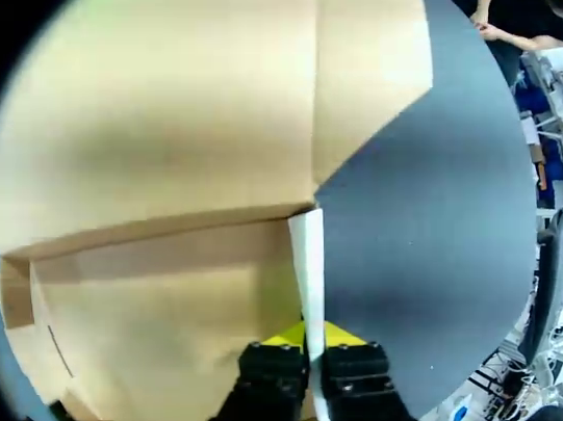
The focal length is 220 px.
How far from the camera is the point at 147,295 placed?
3.61 inches

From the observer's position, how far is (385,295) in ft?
0.36

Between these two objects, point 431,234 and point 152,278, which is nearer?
point 152,278

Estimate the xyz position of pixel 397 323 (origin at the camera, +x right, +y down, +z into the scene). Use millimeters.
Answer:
(73, 72, 112)

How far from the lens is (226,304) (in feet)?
0.31

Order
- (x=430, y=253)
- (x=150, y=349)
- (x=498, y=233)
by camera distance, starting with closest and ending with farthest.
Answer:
1. (x=150, y=349)
2. (x=430, y=253)
3. (x=498, y=233)

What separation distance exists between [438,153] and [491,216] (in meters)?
0.10

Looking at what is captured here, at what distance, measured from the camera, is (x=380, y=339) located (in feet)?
0.36

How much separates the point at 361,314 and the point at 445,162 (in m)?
0.12

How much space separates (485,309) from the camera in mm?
135

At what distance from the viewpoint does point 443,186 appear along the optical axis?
0.402ft

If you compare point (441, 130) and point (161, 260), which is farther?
point (441, 130)

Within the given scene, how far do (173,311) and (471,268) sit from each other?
0.716 ft

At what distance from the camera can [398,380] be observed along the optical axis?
4.39 inches

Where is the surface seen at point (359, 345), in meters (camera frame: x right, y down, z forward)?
(0.029, 0.051, 0.068)

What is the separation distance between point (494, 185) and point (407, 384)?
21.0 centimetres

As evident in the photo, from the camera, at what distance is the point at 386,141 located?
0.11 metres

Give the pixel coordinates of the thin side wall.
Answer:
(307, 267)
